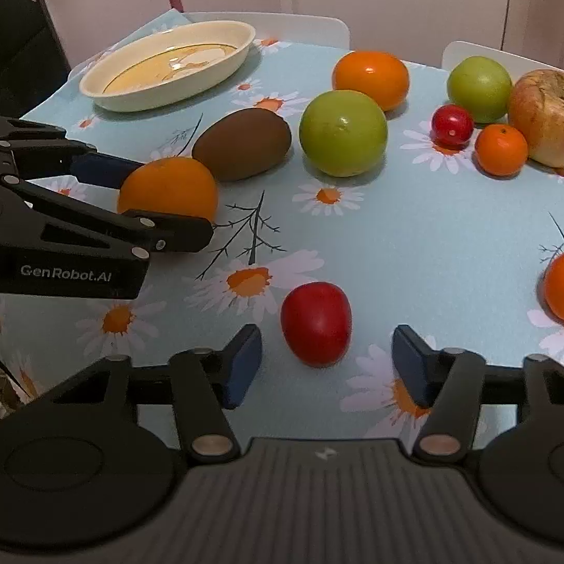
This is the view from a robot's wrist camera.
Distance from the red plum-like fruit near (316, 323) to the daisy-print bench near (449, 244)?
About 9.5 cm.

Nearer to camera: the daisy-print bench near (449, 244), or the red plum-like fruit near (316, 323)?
The red plum-like fruit is the nearer one.

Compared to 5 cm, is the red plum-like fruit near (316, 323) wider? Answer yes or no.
No

